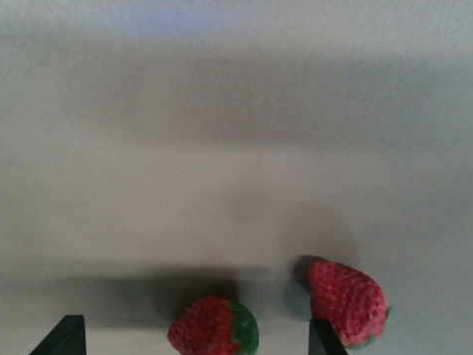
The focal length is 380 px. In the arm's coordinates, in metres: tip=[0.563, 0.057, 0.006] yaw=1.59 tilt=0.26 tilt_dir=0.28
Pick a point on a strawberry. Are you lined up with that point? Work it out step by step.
Strawberry: at (216, 333)
Where the gripper would land: (201, 325)
Error right in the image ≈ 0.006 m
Error up in the image ≈ 0.006 m, ignoring height (the point only appears below the landing spot because of the viewpoint)
Image right, in the arm's axes = (cos(yaw), sin(yaw)) = (cos(1.59), sin(1.59)) = (-0.019, 1.000)
Image up, in the arm's axes = (-sin(yaw), cos(yaw)) = (-1.000, -0.019)
Move = error right * image right + error up * image up = 0.006 * (-0.019, 1.000) + 0.006 * (-1.000, -0.019) = (-0.006, 0.006) m
Goal = tip + move = (0.563, 0.057) + (-0.006, 0.006) = (0.557, 0.063) m
Length of the move = sqrt((-0.006)^2 + 0.006^2) = 0.008 m
Lined up (within 0.02 m)? 0.008 < 0.02, so yes
